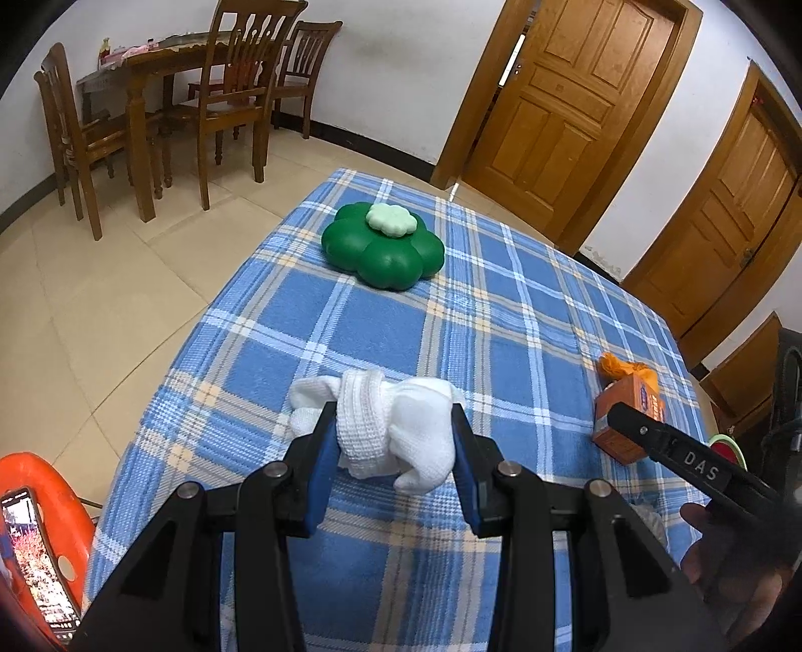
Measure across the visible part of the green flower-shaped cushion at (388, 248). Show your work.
Physical span ≈ 9.5 cm
Edges: (322, 233), (443, 262)
Apparent span = sqrt((443 - 322)^2 + (262 - 233)^2) = 124 px
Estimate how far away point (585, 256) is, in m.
1.559
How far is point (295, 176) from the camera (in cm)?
143.1
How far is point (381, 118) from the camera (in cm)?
160.6
